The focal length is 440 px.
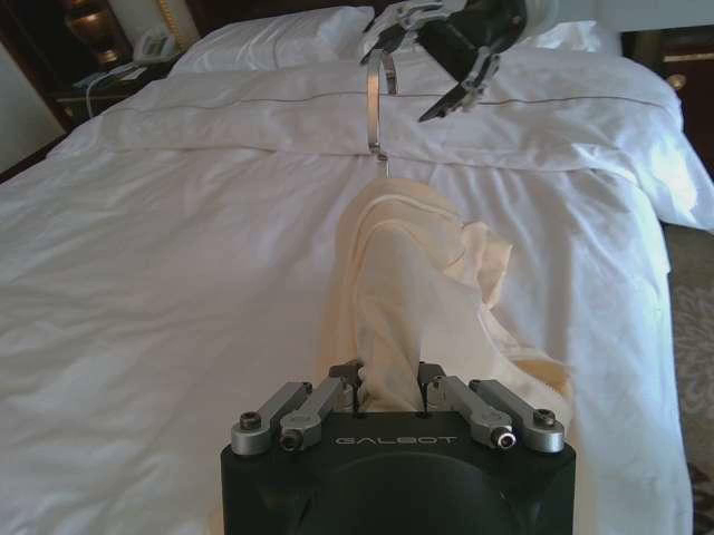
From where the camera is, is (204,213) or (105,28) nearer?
(204,213)

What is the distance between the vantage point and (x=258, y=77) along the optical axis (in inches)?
54.93

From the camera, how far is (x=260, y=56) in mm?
1710

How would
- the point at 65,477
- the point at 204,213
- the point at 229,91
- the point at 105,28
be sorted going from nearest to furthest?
the point at 65,477
the point at 204,213
the point at 229,91
the point at 105,28

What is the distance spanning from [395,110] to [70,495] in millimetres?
903

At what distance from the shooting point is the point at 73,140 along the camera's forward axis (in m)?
1.522

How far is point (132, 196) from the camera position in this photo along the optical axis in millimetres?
1120

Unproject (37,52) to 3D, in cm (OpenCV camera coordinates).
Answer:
(-221.3, -151.8, 299.1)

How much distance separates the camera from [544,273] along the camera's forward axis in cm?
63.4

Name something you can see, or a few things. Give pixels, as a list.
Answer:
- thin metal hook (375,105)
- pale cream clothes (414,279)

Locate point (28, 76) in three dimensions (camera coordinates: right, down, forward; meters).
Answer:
(-2.312, -1.379, 3.039)

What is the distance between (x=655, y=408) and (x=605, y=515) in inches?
5.97

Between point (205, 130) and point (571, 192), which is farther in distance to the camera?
point (205, 130)

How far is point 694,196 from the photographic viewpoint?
0.754m

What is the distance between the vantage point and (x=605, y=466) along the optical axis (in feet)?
1.493

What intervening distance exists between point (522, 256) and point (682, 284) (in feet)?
2.837

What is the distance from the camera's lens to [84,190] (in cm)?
122.4

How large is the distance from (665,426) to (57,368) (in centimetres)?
84.3
